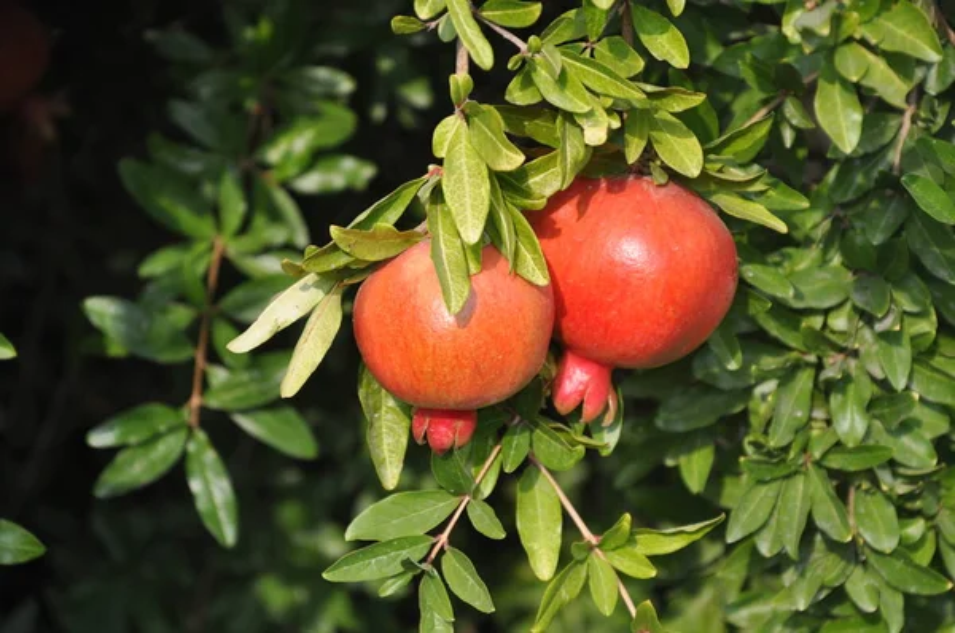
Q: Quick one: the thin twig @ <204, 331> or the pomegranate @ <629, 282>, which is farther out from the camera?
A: The thin twig
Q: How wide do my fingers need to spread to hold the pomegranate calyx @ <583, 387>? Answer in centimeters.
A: About 3 cm
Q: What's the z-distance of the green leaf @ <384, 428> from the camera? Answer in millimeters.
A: About 860 mm
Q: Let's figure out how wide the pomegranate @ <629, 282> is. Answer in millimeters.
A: About 74 mm
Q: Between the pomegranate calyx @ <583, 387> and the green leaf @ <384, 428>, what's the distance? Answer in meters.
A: About 0.08 m
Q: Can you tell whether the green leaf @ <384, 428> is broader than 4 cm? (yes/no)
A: No
